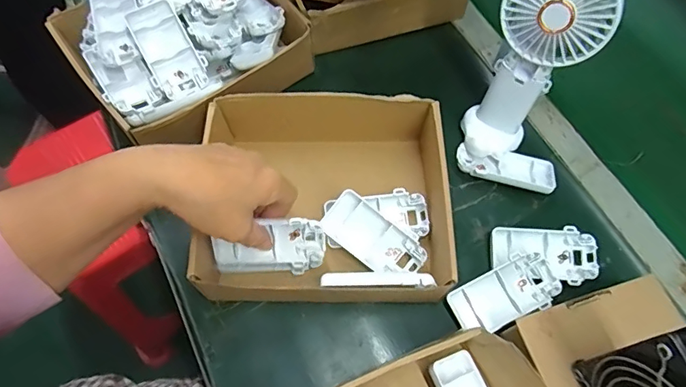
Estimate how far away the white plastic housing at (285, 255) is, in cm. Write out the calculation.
Edges: (211, 244), (326, 244)
True size ≈ 10.0 cm
Size in pixels = 326 - 211 = 115 px
Focal length ≈ 470 px
Depth = focal length · true size / size in pixels = 470 · 10.0 / 115 = 40.9 cm
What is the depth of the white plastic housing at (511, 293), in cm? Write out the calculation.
Edges: (458, 323), (551, 271)
True size ≈ 9.4 cm
Size in pixels = √((551 - 458)² + (323 - 271)²) = 107 px
Depth = focal length · true size / size in pixels = 470 · 9.4 / 107 = 41.3 cm
